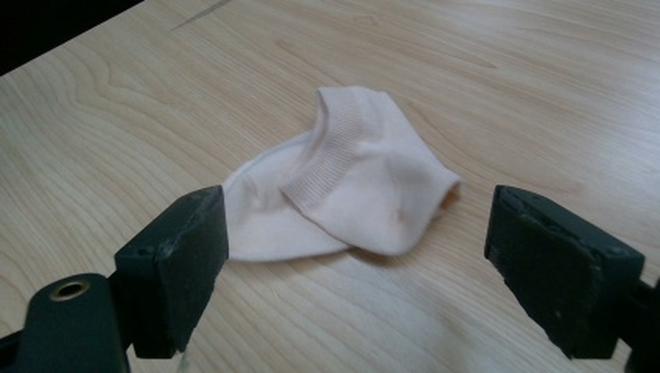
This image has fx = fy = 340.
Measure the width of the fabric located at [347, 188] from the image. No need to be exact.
10 centimetres
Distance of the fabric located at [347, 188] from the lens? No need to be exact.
17 centimetres
